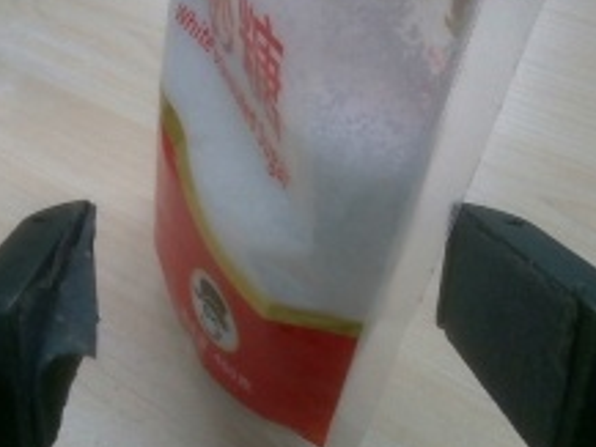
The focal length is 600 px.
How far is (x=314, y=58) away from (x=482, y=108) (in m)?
0.025

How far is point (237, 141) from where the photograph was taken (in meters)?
0.103

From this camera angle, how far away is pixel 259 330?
5.23 inches

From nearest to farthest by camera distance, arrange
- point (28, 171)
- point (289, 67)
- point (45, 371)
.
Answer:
point (45, 371) < point (289, 67) < point (28, 171)

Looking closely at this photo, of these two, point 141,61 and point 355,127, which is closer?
point 355,127

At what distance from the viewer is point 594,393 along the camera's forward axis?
7.5 cm

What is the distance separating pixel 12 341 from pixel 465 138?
0.068 meters

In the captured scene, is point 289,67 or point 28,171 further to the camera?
point 28,171

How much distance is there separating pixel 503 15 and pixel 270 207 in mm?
54

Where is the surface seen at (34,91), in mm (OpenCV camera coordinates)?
(-127, -63, 270)

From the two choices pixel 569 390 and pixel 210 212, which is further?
pixel 210 212

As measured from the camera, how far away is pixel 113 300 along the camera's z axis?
0.634 feet

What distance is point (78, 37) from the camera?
313mm

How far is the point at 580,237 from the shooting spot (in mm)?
254

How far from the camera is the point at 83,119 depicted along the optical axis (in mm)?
260

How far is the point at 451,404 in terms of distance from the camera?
18.7cm

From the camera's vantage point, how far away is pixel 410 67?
0.084 meters

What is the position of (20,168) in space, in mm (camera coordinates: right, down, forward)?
(-114, -22, 231)

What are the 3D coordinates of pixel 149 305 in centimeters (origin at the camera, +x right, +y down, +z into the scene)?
(-4.9, 2.7, 19.4)

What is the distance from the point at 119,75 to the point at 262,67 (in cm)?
21.2

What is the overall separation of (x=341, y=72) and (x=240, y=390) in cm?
10.0

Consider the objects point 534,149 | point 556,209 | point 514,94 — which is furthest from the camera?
point 514,94

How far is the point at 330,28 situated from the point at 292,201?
3.5cm
